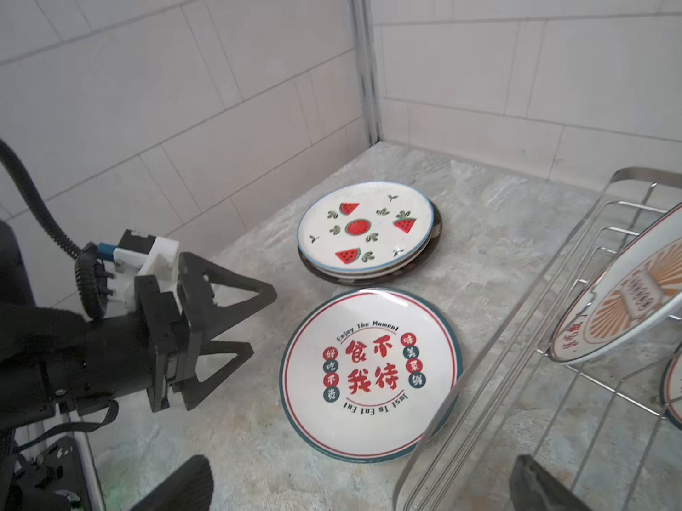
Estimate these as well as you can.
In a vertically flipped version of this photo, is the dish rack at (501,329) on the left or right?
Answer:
right
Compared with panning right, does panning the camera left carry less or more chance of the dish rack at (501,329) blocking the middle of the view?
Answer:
less
